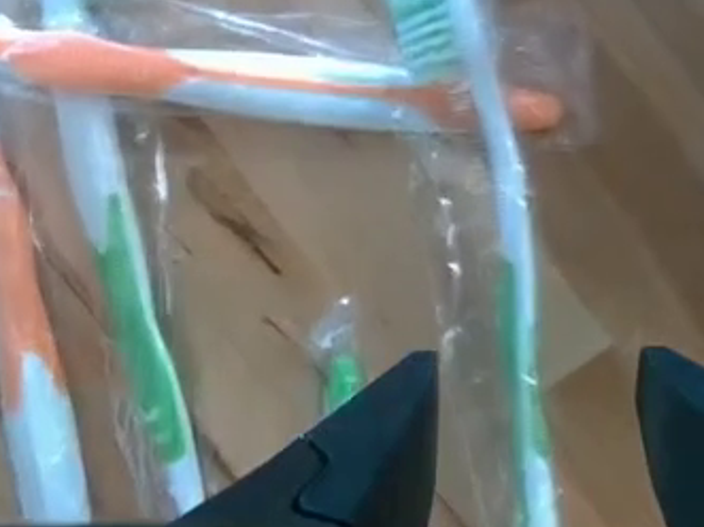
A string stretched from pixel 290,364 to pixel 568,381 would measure 6.0 cm.
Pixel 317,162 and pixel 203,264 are 3.5 cm apart.
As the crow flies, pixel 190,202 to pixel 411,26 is 6.4 cm.
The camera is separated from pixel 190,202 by 16.0 cm.
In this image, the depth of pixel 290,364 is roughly 15.5 cm.
